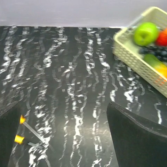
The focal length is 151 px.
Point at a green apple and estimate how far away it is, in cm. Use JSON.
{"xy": [145, 33], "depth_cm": 50.6}
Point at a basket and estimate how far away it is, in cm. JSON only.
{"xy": [140, 71], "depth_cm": 50.7}
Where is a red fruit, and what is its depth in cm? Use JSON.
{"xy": [166, 36], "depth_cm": 50.8}
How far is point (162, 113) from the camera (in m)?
0.470
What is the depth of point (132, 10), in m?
0.552
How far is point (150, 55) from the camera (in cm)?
50.2
